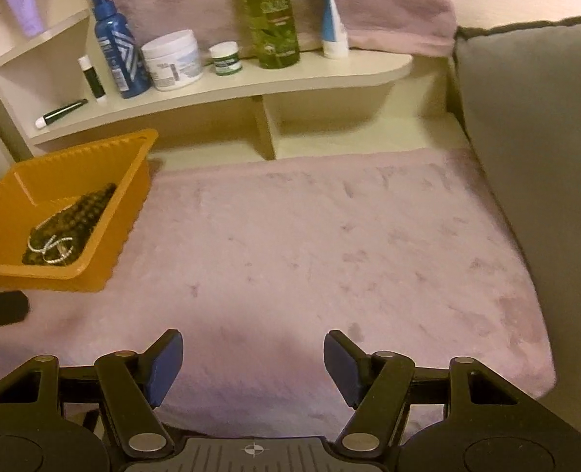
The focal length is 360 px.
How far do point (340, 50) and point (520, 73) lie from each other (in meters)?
0.196

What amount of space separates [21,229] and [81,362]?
28.3 cm

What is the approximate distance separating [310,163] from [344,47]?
13.9 centimetres

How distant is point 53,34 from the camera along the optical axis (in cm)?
30.9

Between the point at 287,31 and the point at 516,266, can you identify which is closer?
the point at 516,266

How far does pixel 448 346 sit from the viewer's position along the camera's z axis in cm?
23.7

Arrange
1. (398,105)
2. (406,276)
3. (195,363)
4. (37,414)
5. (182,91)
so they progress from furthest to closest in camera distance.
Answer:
(398,105) > (182,91) > (406,276) > (195,363) > (37,414)

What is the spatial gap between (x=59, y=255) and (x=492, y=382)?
1.257ft

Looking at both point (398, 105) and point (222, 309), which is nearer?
point (222, 309)

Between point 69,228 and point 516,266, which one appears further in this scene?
point 69,228

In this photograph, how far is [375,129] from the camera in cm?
44.5

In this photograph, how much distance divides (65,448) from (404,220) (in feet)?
1.039

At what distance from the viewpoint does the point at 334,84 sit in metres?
0.343

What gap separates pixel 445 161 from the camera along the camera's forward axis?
372 mm

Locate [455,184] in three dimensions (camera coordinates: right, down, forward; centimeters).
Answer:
(17.1, -5.3, 34.5)

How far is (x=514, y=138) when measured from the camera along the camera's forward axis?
268 millimetres

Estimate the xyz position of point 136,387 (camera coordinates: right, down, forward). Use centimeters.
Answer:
(-3.4, 3.4, 7.0)

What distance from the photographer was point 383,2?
33.8 centimetres

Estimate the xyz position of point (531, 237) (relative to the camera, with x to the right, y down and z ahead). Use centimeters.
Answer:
(20.5, -0.1, 25.8)

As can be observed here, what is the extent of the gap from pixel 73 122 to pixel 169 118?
0.465ft

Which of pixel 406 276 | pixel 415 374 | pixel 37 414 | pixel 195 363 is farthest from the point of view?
pixel 406 276

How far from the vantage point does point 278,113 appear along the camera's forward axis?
46.2cm

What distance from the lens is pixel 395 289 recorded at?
27.6cm
